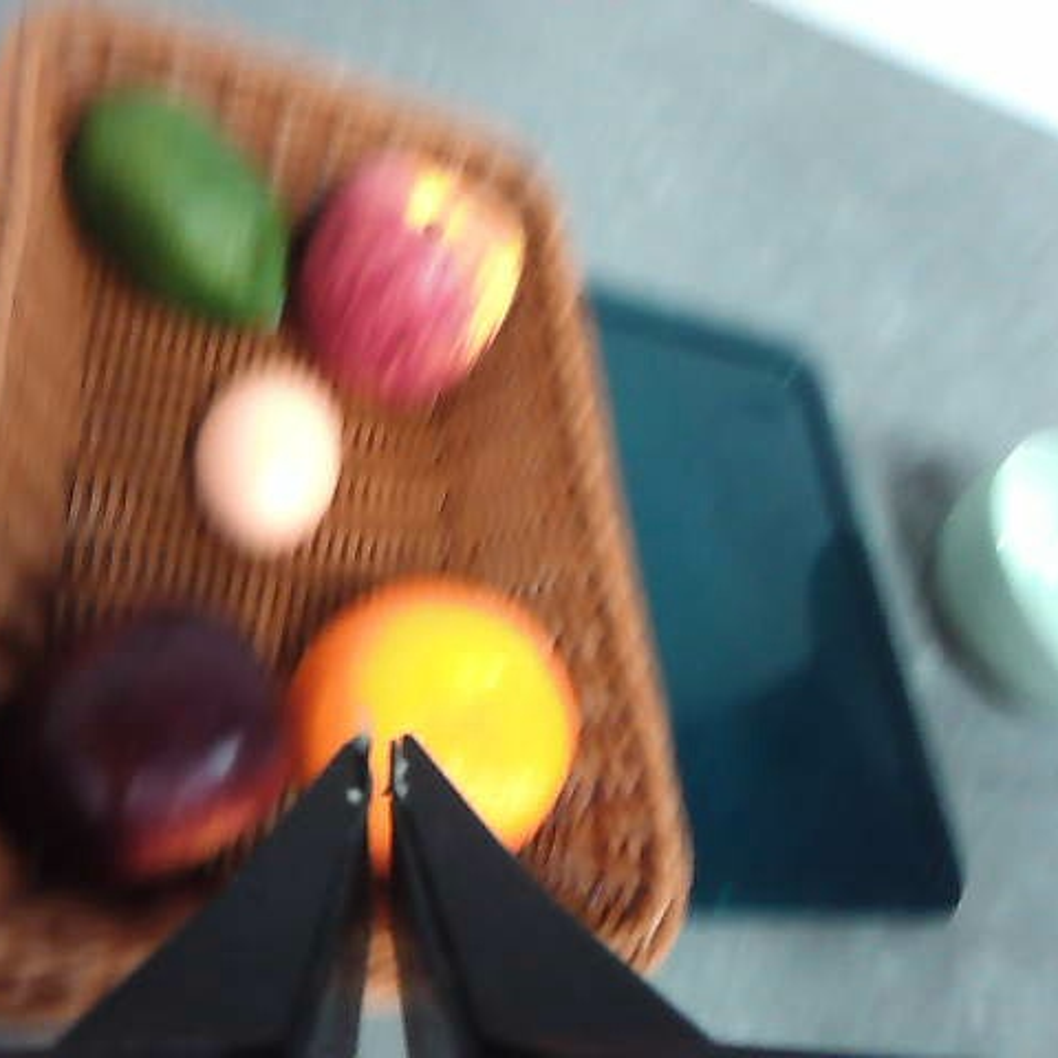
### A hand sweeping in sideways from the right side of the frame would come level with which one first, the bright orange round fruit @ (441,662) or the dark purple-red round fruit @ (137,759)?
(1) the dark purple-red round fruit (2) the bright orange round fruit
(2) the bright orange round fruit

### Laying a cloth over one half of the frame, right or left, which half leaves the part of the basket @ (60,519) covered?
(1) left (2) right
(1) left

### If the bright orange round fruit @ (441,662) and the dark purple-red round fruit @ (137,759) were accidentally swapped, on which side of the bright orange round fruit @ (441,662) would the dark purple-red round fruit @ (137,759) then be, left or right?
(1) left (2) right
(2) right

